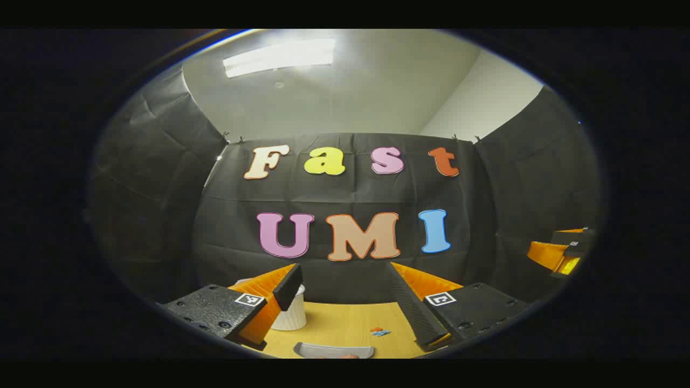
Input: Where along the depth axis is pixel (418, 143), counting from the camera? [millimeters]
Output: about 706mm
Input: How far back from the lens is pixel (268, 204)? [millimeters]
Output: about 613mm
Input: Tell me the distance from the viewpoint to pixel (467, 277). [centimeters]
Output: about 48.7cm
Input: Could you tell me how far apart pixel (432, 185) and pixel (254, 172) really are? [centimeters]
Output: about 75.6cm
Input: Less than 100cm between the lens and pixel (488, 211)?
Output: yes
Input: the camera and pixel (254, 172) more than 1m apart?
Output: no
